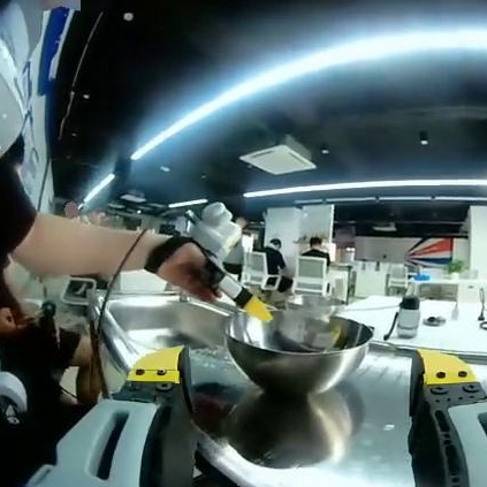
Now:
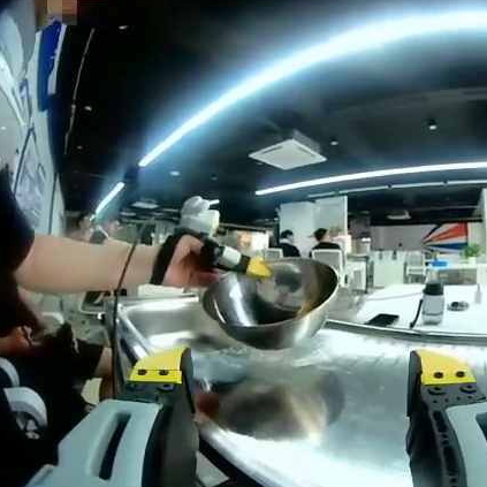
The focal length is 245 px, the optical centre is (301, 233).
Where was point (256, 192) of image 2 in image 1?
[244, 195]
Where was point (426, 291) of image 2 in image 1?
[402, 305]
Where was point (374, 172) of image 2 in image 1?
[363, 182]
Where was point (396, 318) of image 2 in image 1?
[372, 329]
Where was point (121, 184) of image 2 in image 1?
[111, 176]
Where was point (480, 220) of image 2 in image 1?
[466, 236]
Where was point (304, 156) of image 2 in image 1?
[294, 162]
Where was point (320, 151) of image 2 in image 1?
[311, 158]
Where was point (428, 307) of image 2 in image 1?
[403, 321]
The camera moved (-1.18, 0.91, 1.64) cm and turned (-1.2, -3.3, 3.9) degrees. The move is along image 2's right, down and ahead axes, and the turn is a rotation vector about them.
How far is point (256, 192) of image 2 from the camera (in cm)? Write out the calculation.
In image 1: (244, 195)
Lens distortion: small
Without the rotation = (244, 195) rotated by (1.2, 3.3, -3.9) degrees = (256, 194)
Shift in y = 194 − 192 = 2 px, too small to triangulate
Depth ≈ 540.8 cm
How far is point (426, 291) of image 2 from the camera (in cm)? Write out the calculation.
In image 1: (402, 305)
Lens distortion: too large to triangulate
Depth ≈ 66.4 cm
